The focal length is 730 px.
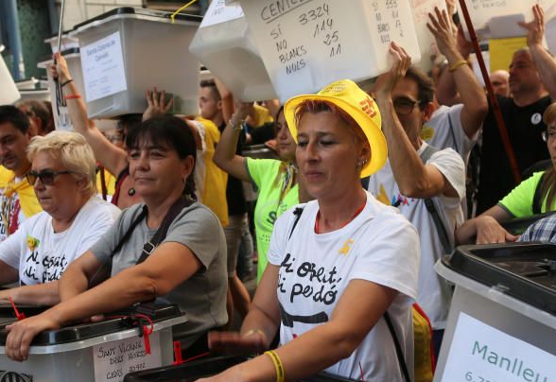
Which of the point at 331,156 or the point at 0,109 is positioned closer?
the point at 331,156

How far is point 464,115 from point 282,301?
2.07 meters

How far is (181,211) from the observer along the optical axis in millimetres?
2771

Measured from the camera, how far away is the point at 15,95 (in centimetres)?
601

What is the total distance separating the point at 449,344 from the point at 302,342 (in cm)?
42

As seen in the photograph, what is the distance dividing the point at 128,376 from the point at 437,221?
164cm

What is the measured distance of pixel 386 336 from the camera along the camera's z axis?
2.16 m

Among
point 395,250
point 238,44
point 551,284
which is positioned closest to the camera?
point 551,284

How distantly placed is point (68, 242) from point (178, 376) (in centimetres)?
136

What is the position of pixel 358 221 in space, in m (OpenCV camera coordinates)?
(0.24, 0.09, 2.20)

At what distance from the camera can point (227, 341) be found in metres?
2.32

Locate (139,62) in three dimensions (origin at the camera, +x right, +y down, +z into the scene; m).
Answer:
(-0.71, -0.65, 3.74)

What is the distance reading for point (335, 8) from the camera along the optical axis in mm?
2654

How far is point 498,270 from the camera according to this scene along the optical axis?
5.13ft

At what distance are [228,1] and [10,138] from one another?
1.79 m

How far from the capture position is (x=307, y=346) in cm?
191

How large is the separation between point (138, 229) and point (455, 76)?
188 centimetres

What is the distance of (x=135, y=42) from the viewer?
3698 millimetres

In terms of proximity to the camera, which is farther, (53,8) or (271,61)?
(53,8)

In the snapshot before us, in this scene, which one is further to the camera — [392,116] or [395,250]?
[392,116]

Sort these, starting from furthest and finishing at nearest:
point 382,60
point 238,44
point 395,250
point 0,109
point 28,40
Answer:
point 28,40
point 0,109
point 238,44
point 382,60
point 395,250

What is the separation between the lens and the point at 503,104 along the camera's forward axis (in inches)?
182

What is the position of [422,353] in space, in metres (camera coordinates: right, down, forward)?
(0.46, 0.52, 2.30)
